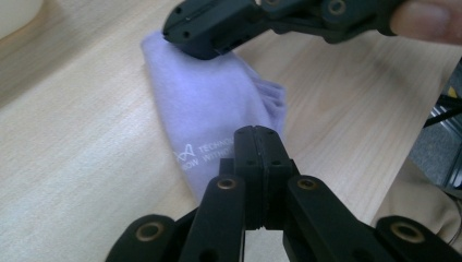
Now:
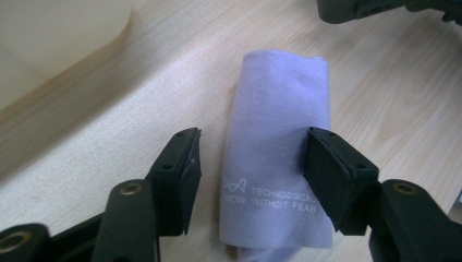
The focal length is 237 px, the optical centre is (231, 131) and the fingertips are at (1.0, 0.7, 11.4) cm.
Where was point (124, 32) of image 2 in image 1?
[38, 19]
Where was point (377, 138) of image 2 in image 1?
[316, 109]
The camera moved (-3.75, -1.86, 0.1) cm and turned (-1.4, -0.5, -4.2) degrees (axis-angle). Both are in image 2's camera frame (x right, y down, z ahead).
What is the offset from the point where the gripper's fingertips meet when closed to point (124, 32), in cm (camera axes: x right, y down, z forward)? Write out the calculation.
Match in image 1: (38, 19)
Lens distortion: small
Corrected for the turn = (38, 19) rotated by (1.4, 0.5, 4.2) degrees = (48, -1)
Shift in x = 48 - 124 = -76 px
Pixels from centre = 48 - 231 = -183 px
Depth = (focal length · move right - pixels from centre · move ahead) / shift = (237 · (-3.75) - (-183) · 0.1) / (-76) = (-888.75 - (-18.3)) / (-76) = -870.45 / (-76) = 11.5 cm
Right of the camera = (x - centre x) · depth / focal length = (124 - 231) · 11.5 / 237 = -5.2 cm
Down from the camera = (y - centre y) · depth / focal length = (32 - 131) · 11.5 / 237 = -4.8 cm
Offset = (right, down, depth) - fingertips = (-5.2, -4.8, 11.5) - (1.0, 0.7, 11.4) = (-6.2, -5.5, 0.1) cm
Between the fingers? no
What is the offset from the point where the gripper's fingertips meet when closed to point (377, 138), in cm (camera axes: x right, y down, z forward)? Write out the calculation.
Match in image 1: (316, 109)
Lens distortion: small
Corrected for the turn = (316, 109) rotated by (1.4, 0.5, 4.2) degrees = (320, 109)
Shift in x = 320 - 377 = -57 px
Pixels from centre = 320 - 231 = 89 px
Depth = (focal length · move right - pixels from centre · move ahead) / shift = (237 · (-3.75) - 89 · 0.1) / (-57) = (-888.75 - 8.9) / (-57) = -897.65 / (-57) = 15.7 cm
Right of the camera = (x - centre x) · depth / focal length = (377 - 231) · 15.7 / 237 = 9.7 cm
Down from the camera = (y - centre y) · depth / focal length = (138 - 131) · 15.7 / 237 = 0.5 cm
Offset = (right, down, depth) - fingertips = (9.7, 0.5, 15.7) - (1.0, 0.7, 11.4) = (8.7, -0.2, 4.3) cm
Between the fingers? no
